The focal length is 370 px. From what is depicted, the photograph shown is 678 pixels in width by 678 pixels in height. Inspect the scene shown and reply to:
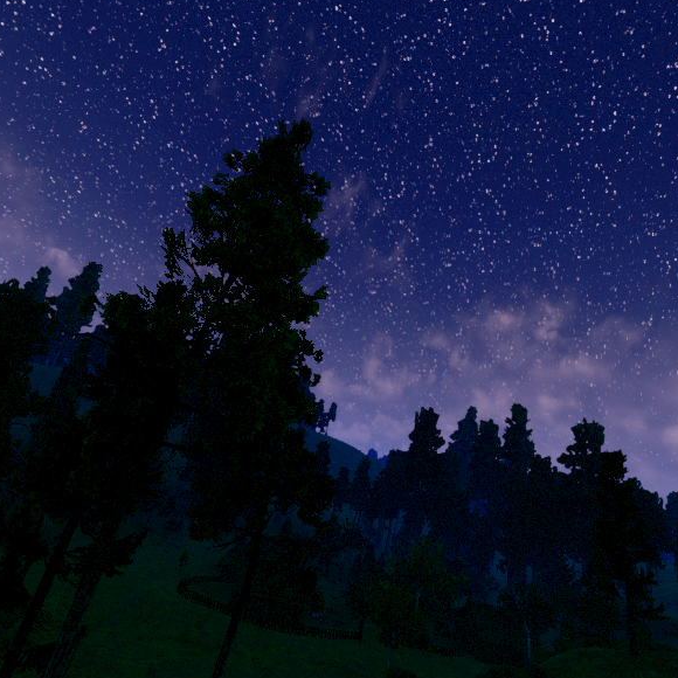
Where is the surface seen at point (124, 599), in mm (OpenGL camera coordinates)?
(-30954, -37046, -52767)

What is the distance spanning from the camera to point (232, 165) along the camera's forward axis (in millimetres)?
29226

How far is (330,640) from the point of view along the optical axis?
57.5 metres

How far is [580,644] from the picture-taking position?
3542 centimetres

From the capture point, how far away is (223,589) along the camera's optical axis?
7042 cm

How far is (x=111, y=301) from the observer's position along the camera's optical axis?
23.7 metres

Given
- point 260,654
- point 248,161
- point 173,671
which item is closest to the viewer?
point 248,161

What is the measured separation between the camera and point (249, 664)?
44.4 m

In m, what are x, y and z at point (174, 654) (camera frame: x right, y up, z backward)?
(-18.67, -35.37, -41.77)

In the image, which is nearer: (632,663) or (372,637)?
(632,663)

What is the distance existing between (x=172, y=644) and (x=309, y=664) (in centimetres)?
1709

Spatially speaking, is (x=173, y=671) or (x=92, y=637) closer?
(x=173, y=671)

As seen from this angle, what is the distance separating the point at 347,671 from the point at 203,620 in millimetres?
19841

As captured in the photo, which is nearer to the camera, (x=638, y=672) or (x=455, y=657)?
(x=638, y=672)

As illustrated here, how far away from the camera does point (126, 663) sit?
1471 inches

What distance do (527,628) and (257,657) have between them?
53.5 m

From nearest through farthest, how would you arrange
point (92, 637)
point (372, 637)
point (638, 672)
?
point (638, 672), point (92, 637), point (372, 637)

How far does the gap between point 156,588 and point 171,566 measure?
60.7ft

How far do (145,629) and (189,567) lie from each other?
33111 millimetres

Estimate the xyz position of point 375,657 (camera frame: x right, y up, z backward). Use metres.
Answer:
(5.16, -45.35, -54.11)

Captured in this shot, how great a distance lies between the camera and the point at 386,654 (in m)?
56.5

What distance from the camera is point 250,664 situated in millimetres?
44447

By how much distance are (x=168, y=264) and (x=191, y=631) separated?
164 feet
